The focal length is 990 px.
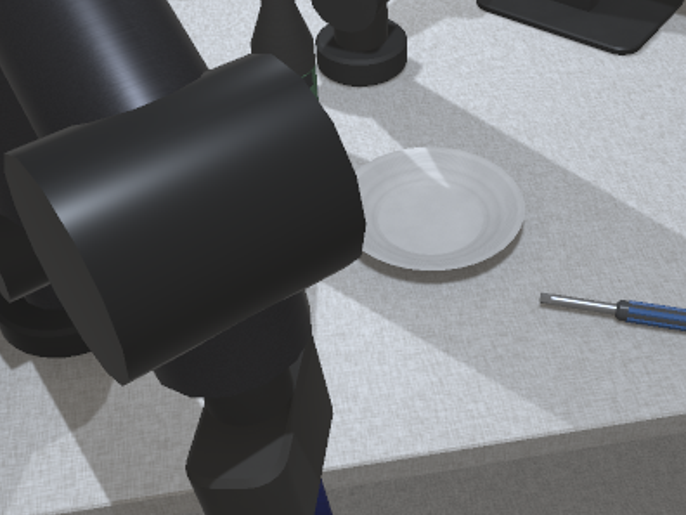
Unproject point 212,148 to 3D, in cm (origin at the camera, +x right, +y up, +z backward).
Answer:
(-4.8, 4.0, -37.0)

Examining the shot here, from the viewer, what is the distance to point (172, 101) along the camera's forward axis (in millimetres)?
384

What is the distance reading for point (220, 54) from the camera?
3.888 ft

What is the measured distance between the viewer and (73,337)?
2.736 ft

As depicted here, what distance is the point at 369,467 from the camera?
30.12 inches

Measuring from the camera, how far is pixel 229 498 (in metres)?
0.45

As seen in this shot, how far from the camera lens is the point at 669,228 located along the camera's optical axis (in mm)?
934

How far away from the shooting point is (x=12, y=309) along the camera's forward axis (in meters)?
0.85

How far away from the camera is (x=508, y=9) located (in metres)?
1.21

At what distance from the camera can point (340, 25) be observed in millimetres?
1082
